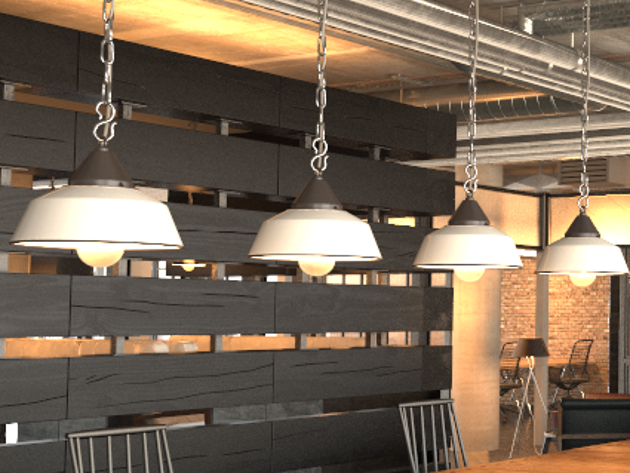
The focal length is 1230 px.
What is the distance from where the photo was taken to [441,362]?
834cm

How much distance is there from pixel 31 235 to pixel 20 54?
11.3 ft

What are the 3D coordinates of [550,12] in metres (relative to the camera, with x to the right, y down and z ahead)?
(1.10, -1.10, 6.08)

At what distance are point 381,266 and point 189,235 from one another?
1.41m

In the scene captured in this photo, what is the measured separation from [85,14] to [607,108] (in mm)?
4058

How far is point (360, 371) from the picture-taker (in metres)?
7.83

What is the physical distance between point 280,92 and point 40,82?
1.41m

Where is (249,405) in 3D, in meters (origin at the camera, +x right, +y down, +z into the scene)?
(-0.32, 0.93, 7.32)

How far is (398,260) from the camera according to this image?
26.5 ft

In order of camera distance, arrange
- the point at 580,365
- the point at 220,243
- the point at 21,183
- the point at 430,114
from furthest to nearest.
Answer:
the point at 580,365 → the point at 21,183 → the point at 430,114 → the point at 220,243

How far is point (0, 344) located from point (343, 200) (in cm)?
212

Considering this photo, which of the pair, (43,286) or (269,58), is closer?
(43,286)

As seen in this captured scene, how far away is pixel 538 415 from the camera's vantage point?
43.8 feet

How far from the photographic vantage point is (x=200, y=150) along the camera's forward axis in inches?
278

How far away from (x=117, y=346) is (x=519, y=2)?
2.68 metres

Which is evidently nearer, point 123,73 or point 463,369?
point 123,73

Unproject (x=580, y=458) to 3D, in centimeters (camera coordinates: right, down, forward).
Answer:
(107, 95, 519)

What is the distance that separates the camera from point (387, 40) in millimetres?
6221

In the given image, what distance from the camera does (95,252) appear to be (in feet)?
10.5

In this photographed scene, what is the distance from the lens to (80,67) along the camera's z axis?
21.7 feet

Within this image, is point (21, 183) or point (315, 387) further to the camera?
point (21, 183)

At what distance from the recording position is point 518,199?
13218 millimetres

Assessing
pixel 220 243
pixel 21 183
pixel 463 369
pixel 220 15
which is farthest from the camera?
pixel 463 369
